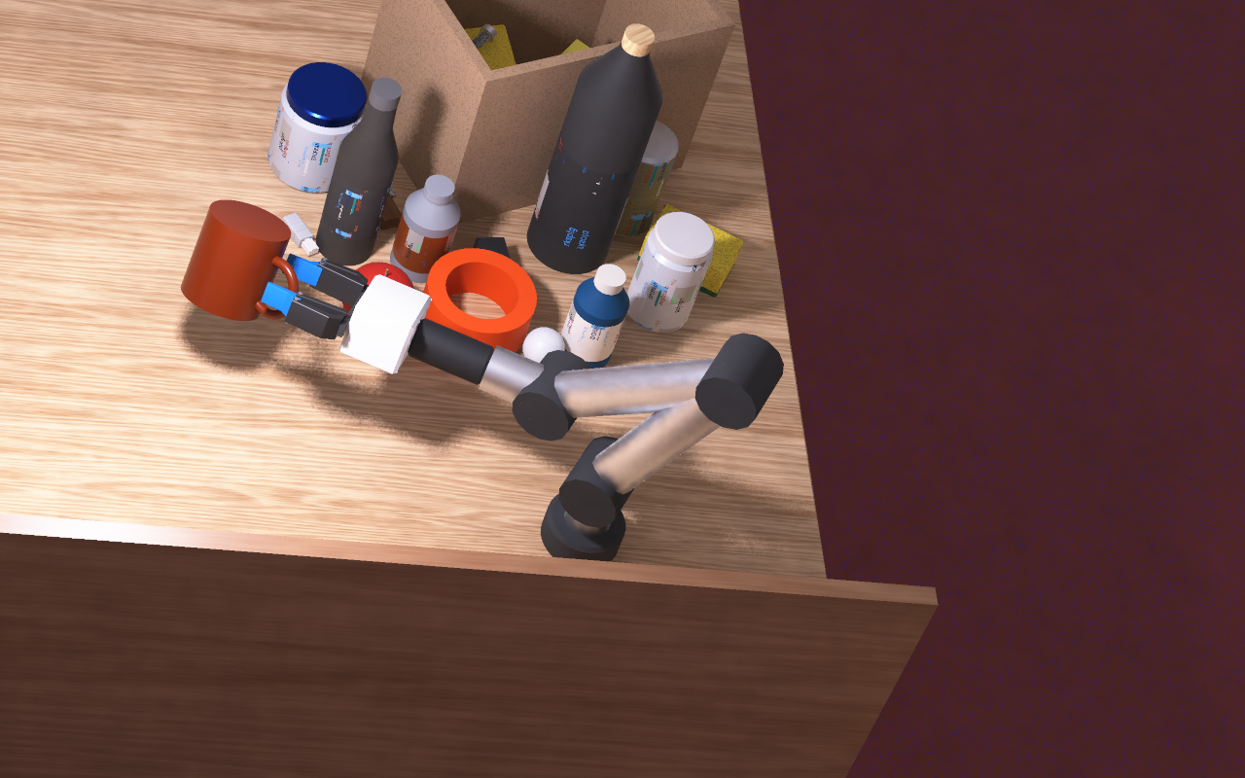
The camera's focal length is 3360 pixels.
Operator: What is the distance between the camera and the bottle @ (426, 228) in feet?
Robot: 11.1 feet
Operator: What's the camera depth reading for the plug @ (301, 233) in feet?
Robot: 11.3 feet
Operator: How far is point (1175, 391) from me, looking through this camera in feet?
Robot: 14.8 feet
